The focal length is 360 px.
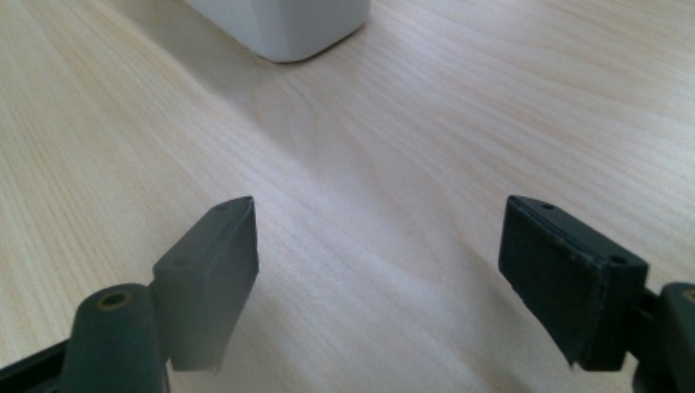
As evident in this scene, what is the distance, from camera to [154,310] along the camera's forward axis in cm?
6.3

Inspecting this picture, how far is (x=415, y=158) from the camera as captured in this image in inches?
5.53

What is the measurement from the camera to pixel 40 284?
0.12 meters

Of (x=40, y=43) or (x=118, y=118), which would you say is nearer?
(x=118, y=118)

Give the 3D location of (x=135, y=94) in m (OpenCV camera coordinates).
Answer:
(-0.100, -0.048, 0.167)

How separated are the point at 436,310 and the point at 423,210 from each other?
0.116ft

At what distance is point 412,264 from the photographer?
4.61 inches

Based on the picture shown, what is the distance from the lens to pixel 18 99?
0.554ft

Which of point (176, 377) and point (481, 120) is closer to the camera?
point (176, 377)

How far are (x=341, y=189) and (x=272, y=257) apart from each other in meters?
0.04

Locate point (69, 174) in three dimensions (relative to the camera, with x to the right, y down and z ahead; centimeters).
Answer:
(-11.2, -0.9, 14.3)

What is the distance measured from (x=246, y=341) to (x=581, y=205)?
4.83 inches

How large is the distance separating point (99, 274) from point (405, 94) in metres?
0.14

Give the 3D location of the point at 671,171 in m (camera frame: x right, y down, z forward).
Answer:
(0.122, -0.009, 0.133)

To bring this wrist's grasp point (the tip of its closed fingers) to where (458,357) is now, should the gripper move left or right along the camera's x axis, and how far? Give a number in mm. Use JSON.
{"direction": "right", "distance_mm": 23}

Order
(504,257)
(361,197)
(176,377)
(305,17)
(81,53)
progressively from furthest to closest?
(81,53), (305,17), (361,197), (504,257), (176,377)

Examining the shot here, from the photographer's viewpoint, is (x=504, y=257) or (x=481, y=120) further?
(x=481, y=120)

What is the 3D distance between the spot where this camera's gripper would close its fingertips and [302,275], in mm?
31

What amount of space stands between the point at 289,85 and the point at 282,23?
0.03 meters

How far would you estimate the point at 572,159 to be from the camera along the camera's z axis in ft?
0.45

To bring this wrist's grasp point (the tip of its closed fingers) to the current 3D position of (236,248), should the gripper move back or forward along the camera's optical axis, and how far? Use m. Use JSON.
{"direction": "back", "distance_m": 0.032}

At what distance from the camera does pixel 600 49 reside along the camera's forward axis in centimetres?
17.2

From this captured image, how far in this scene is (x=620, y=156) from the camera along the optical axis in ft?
0.45

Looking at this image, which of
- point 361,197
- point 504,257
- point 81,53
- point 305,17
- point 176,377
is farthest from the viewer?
point 81,53

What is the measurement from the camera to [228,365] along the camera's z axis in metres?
0.10

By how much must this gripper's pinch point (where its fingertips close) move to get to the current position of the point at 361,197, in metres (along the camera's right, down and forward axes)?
(-0.003, -0.006, 0.019)

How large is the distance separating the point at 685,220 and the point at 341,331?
0.408 ft
